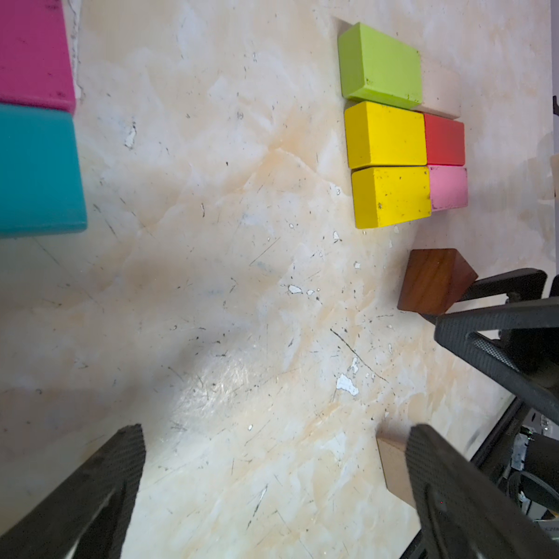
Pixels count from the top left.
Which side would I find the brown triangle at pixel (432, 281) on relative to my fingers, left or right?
Right

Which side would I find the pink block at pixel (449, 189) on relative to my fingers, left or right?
Right

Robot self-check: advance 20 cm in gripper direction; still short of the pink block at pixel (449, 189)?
No

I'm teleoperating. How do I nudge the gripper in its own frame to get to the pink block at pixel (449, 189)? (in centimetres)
12.5 cm to the right, then 3.5 cm up, then 15.7 cm forward

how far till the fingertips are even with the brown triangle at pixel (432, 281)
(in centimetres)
10.8 cm

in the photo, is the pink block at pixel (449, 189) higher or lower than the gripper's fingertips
Higher

